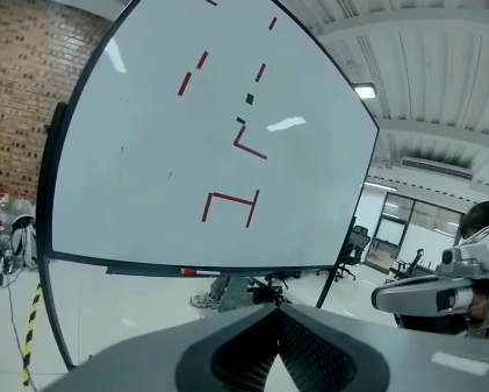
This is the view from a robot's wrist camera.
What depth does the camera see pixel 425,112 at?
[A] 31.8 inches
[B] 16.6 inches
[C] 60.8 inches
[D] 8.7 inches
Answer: [C] 60.8 inches
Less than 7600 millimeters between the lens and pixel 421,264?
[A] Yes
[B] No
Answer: [A] Yes
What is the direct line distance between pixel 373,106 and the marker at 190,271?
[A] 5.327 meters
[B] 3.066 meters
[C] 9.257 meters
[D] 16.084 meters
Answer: [B] 3.066 meters
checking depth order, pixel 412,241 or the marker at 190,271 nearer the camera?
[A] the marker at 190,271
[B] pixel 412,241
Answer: [A] the marker at 190,271
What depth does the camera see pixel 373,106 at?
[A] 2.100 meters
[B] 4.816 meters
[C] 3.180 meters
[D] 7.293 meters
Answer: [A] 2.100 meters
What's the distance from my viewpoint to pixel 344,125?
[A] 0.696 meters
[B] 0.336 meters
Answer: [A] 0.696 meters
